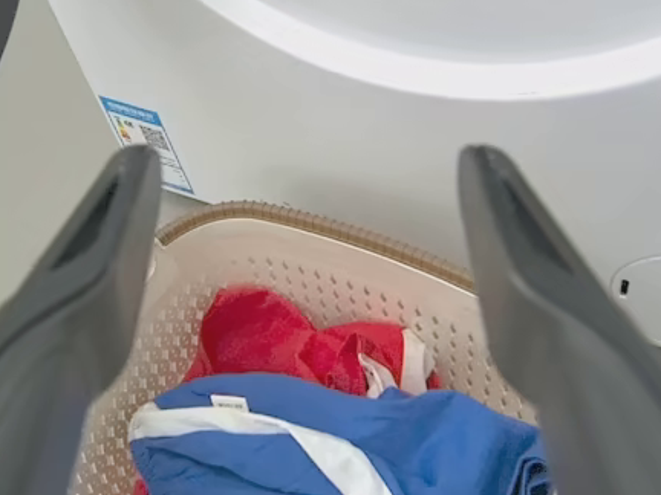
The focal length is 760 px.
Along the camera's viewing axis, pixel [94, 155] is 0.819 m out.
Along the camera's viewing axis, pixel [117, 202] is 0.097 m out.
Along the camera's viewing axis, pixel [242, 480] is 0.467 m out.
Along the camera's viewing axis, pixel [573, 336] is 0.082 m out.
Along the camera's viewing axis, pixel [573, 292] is 0.086 m out.
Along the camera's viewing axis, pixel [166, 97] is 0.590 m out.
